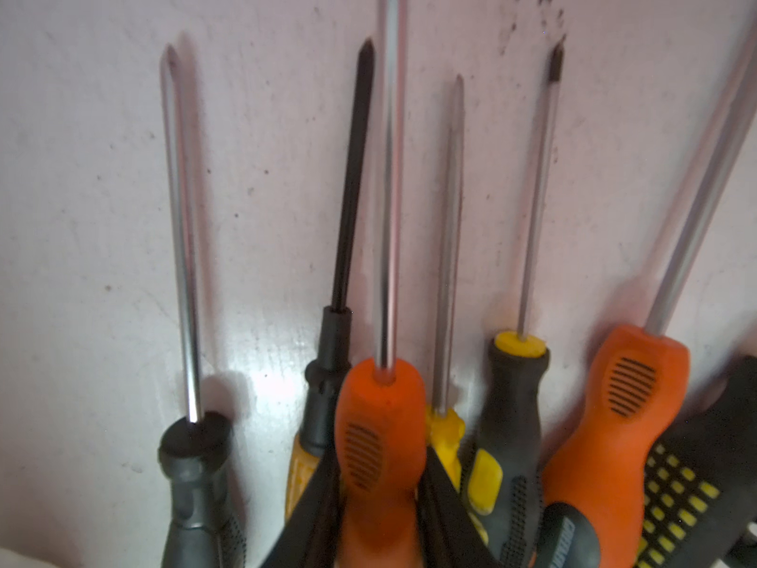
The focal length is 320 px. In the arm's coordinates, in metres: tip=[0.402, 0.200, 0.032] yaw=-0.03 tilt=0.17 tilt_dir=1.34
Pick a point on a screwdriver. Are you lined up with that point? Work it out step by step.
Screwdriver: pixel (205, 541)
Spot straight below the gripper: (386, 418)
Offset right in the image ≈ -0.059 m
Offset up in the image ≈ -0.029 m
Image right, in the arm's axes = (cos(yaw), sin(yaw)) = (cos(-0.03), sin(-0.03)) = (1.000, -0.030)
Image up, in the arm's axes = (-sin(yaw), cos(yaw)) = (0.030, 1.000)
Move = offset right × image right + offset up × image up = -0.059 × (1.000, -0.030) + (-0.029) × (0.030, 1.000) = (-0.060, -0.027) m
New position = tip + move = (0.402, 0.200) + (-0.060, -0.027) = (0.342, 0.173) m
Distance to move = √((-0.060)² + (-0.027)²) = 0.066 m
Lined up (within 0.02 m)? 0.066 ≥ 0.02, so no
